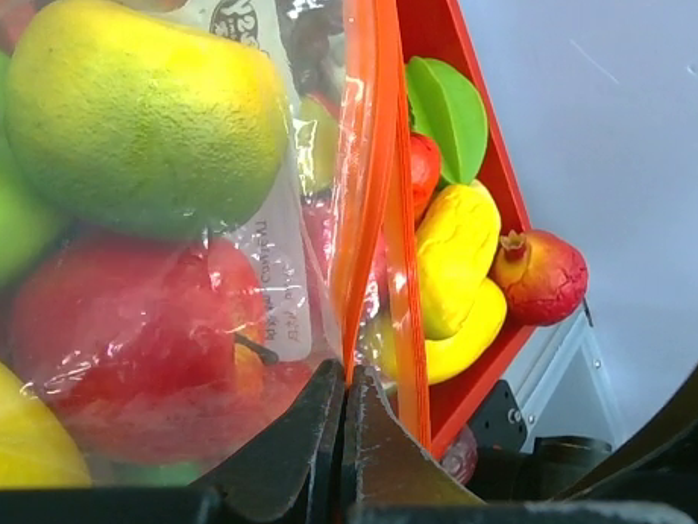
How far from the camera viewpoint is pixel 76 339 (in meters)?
0.18

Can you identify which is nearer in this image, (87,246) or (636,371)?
(87,246)

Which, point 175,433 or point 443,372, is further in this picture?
point 443,372

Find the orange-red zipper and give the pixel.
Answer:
(369, 137)

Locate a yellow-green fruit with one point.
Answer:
(144, 107)

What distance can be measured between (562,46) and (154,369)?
1.659ft

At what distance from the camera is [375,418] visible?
0.11 meters

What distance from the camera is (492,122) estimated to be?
418 millimetres

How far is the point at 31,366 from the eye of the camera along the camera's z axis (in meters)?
0.18

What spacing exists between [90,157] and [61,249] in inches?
1.24

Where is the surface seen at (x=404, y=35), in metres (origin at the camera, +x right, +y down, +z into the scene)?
(0.040, -0.161, 0.424)

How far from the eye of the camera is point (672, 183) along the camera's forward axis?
0.55 meters

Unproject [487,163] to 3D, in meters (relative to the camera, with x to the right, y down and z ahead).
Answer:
(0.101, -0.072, 0.427)

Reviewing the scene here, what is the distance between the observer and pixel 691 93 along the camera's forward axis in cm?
49.9

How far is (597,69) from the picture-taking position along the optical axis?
536mm

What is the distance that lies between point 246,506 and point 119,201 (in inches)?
5.11

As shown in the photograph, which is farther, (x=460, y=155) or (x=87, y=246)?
(x=460, y=155)

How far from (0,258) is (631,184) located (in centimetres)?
55.2

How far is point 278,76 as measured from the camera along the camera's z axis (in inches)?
6.78
